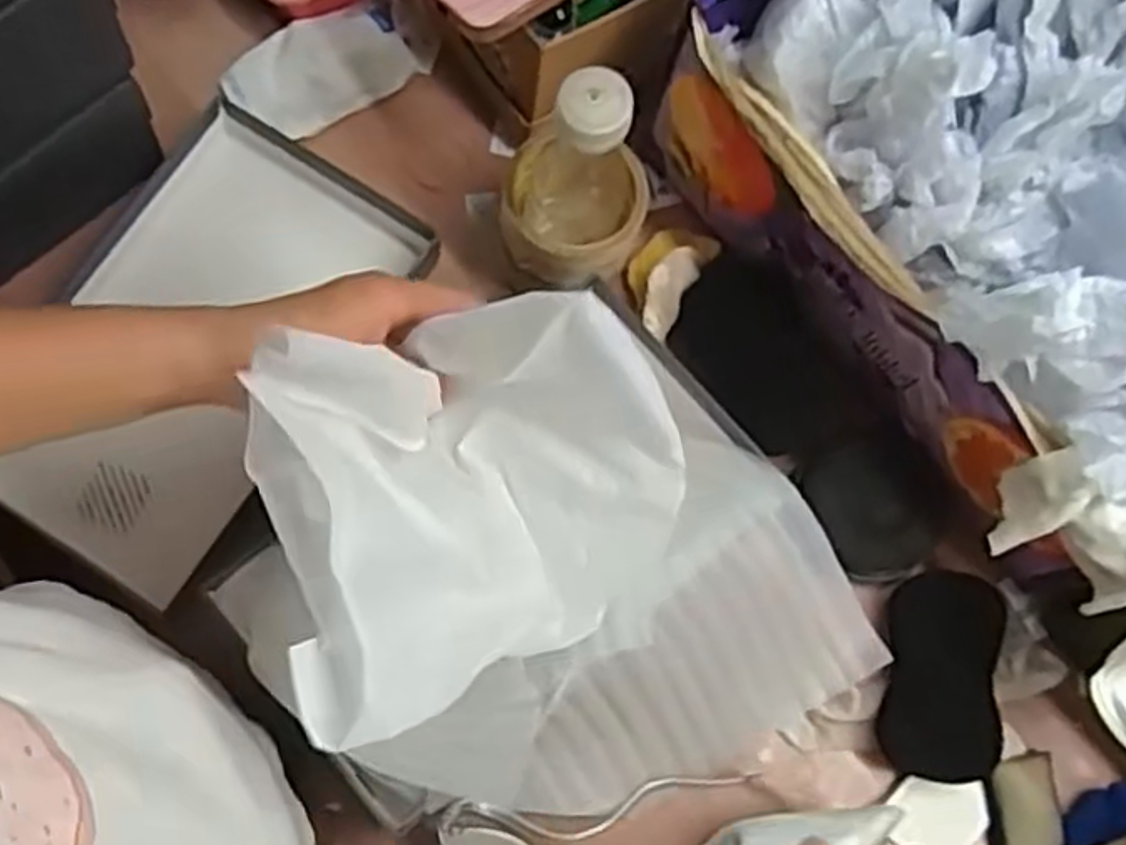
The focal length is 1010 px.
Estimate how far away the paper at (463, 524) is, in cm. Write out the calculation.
Endpoints: (442, 315), (442, 713)
Physical span ≈ 17.6 cm
Span in pixels = 713 - 315 = 398 px
Depth = focal length * physical span / span in pixels = 1010 * 17.6 / 398 = 44.7 cm
